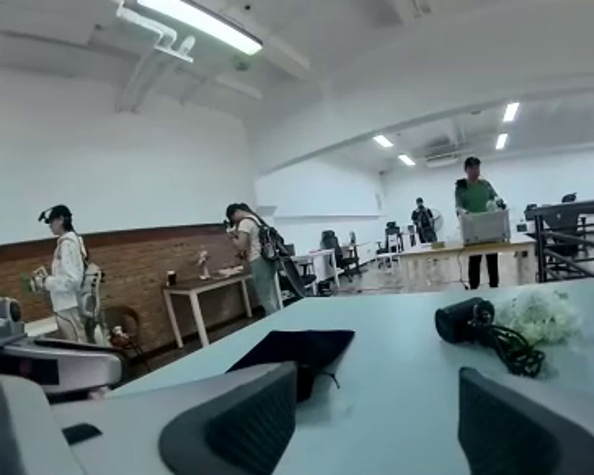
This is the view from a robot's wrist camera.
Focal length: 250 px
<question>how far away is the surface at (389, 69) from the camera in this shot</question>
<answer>From the look of it, the surface at (389, 69) is 2.37 m from the camera.</answer>
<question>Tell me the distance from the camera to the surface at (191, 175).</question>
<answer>Measured from the camera, the surface at (191, 175) is 3.21 m away.</answer>
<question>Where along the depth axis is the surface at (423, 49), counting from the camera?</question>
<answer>The estimated depth of the surface at (423, 49) from the camera is 2.09 m.</answer>
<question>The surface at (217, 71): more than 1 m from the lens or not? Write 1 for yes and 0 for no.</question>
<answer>1</answer>
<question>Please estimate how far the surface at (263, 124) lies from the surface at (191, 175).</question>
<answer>Straight-line distance, the surface at (263, 124) to the surface at (191, 175): 1.28 m.</answer>
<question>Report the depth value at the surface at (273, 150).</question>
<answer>The depth of the surface at (273, 150) is 3.55 m.</answer>
